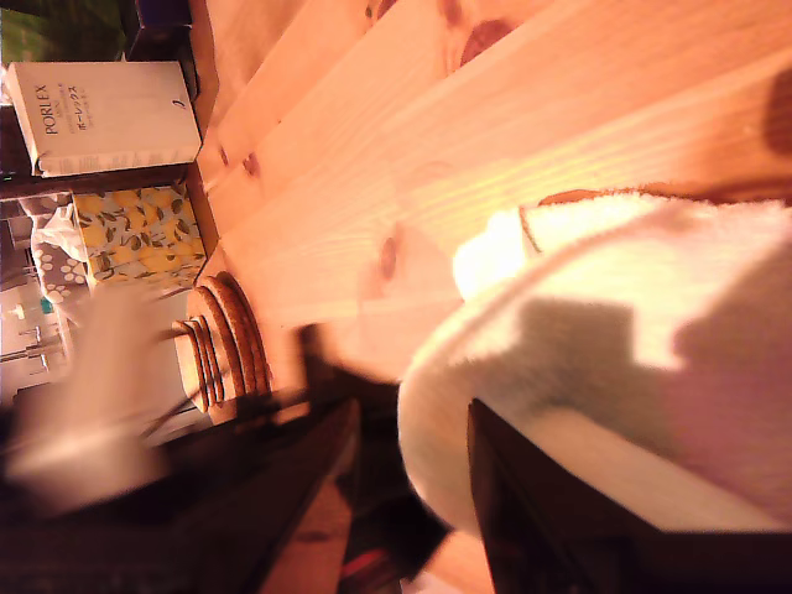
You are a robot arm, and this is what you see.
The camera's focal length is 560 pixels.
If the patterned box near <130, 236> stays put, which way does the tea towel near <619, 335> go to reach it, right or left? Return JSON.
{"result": "left"}

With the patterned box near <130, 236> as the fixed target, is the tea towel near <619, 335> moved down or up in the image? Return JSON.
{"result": "up"}

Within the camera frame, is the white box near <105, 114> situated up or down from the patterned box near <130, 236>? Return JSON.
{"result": "up"}

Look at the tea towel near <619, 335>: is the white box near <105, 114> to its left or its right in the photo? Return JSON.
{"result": "left"}

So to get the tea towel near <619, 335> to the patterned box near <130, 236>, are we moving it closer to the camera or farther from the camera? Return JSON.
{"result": "farther"}

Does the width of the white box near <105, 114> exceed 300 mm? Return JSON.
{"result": false}

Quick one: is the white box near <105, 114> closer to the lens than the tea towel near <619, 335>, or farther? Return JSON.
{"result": "farther"}

